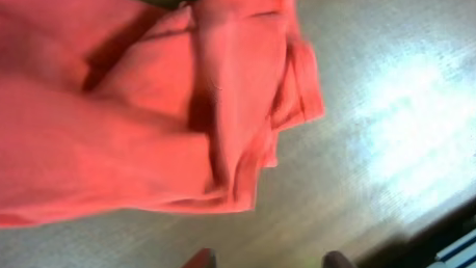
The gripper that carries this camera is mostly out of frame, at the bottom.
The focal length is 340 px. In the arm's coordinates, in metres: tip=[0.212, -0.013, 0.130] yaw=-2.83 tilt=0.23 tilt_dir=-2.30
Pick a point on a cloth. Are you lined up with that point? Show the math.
Cloth: pixel (120, 102)
Going straight down, the gripper lands at: (231, 140)
Gap right in the image ~ -0.061 m
Gap up in the image ~ 0.026 m
Image right, in the arm's axes = (cos(yaw), sin(yaw)) = (cos(-2.83), sin(-2.83)) = (-0.952, -0.307)
Image up, in the arm's axes = (-sin(yaw), cos(yaw)) = (0.307, -0.952)
Move = gap right * image right + gap up * image up = -0.061 * (-0.952, -0.307) + 0.026 * (0.307, -0.952) = (0.066, -0.006) m
New position = tip + move = (0.212, -0.013) + (0.066, -0.006) = (0.278, -0.019) m
Distance to move = sqrt(0.066**2 + (-0.006)**2) = 0.066 m
Lined up (within 0.02 m)? 0.066 >= 0.02, so no
